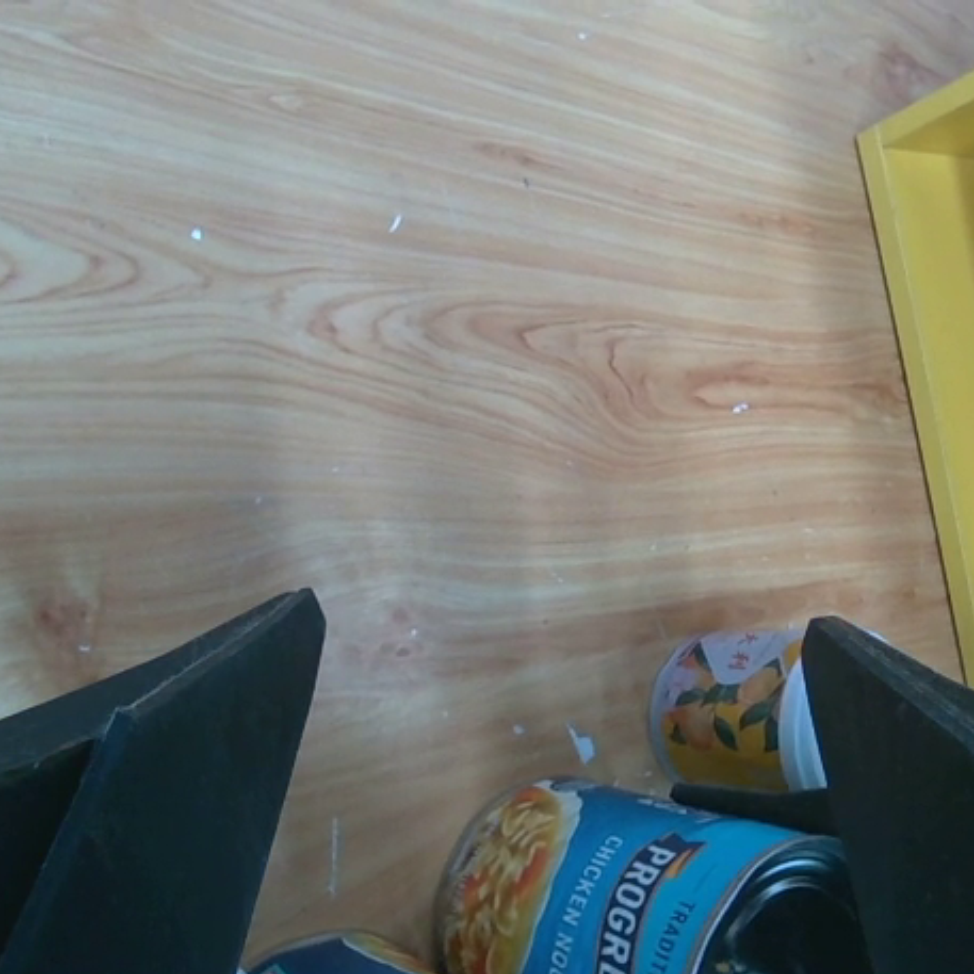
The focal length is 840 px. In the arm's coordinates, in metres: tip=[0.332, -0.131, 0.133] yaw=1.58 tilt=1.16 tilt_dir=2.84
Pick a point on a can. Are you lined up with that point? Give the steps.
Can: at (595, 904)
Where the gripper would land if lowered vertically: (332, 640)
Error right in the picture ≈ 0.048 m
Error up in the picture ≈ -0.065 m
Picture right, in the arm's axes = (cos(yaw), sin(yaw)) = (cos(1.58), sin(1.58)) = (-0.009, 1.000)
Picture up, in the arm's axes = (-sin(yaw), cos(yaw)) = (-1.000, -0.009)
Move = error right · picture right + error up · picture up = 0.048 · (-0.009, 1.000) + (-0.065) · (-1.000, -0.009) = (0.065, 0.049) m
Goal = tip + move = (0.332, -0.131) + (0.065, 0.049) = (0.397, -0.082) m
Distance to move = √(0.065² + 0.049²) = 0.081 m
Lined up (within 0.02 m)? 0.081 ≥ 0.02, so no
